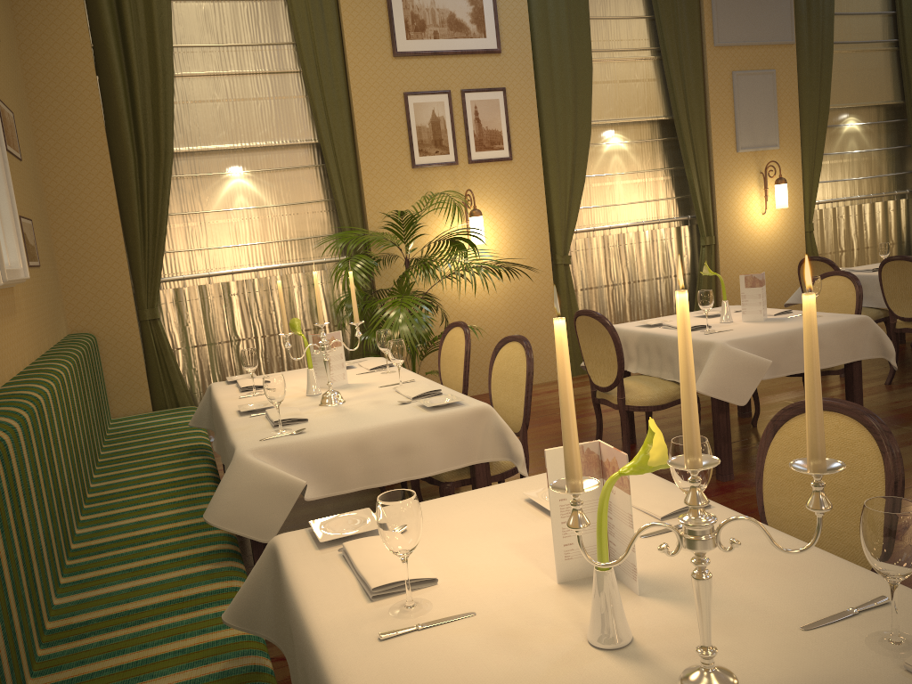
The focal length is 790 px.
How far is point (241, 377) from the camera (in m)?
4.464
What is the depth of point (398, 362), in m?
3.685
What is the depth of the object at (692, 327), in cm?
459.1
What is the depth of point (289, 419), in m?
3.326
